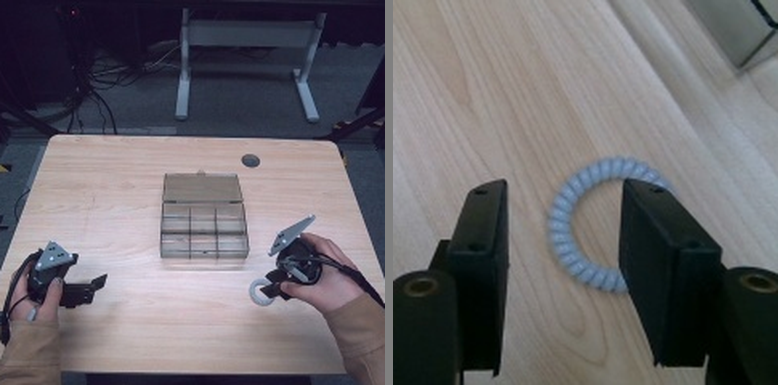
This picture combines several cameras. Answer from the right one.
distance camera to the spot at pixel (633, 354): 7 inches.
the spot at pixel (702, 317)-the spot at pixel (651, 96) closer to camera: The spot at pixel (702, 317).
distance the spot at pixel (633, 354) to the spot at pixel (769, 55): 5 inches.
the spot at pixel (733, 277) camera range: 3 inches.
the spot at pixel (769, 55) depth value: 7 inches.
